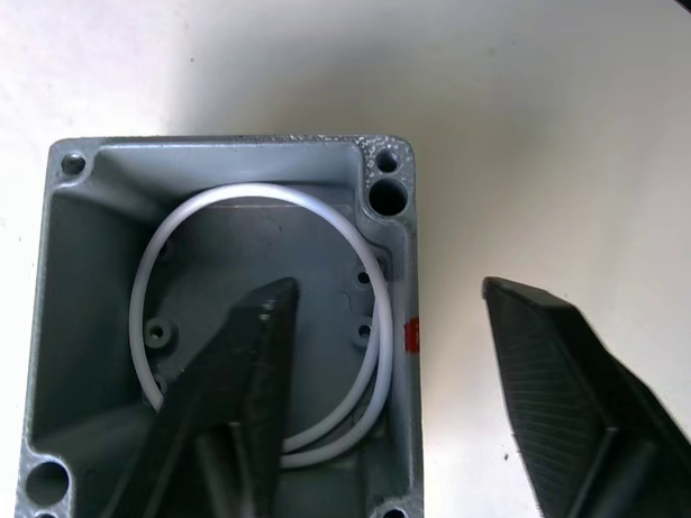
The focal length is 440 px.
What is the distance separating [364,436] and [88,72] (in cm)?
13.0

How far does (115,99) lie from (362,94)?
0.238 feet

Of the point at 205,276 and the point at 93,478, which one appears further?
the point at 205,276

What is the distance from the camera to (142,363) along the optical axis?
0.346ft

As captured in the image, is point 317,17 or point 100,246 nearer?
point 100,246

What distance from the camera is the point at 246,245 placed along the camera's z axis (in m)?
0.116

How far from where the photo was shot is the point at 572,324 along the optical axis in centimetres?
7.1

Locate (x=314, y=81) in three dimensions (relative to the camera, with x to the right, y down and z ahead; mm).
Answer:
(-9, -52, 129)

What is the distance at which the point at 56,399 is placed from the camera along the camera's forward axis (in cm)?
8.6

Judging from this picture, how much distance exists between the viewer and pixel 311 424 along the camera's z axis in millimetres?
108

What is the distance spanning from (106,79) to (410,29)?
92 mm

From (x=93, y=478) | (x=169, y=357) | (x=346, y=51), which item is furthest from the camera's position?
(x=346, y=51)

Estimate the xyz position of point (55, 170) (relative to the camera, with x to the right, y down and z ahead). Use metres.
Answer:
(-0.057, -0.017, 0.086)

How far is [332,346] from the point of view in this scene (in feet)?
0.363

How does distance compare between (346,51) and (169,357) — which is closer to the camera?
(169,357)

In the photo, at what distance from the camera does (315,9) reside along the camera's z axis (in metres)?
0.133

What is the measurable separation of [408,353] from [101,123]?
4.34 inches

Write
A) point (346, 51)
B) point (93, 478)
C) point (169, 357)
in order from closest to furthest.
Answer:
point (93, 478)
point (169, 357)
point (346, 51)

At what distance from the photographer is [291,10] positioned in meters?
0.133

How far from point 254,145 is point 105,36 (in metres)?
0.076

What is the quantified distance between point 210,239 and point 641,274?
11.7 cm

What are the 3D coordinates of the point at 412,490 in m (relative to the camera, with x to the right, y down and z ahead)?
(0.012, 0.041, 0.078)

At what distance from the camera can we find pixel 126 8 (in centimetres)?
13.5
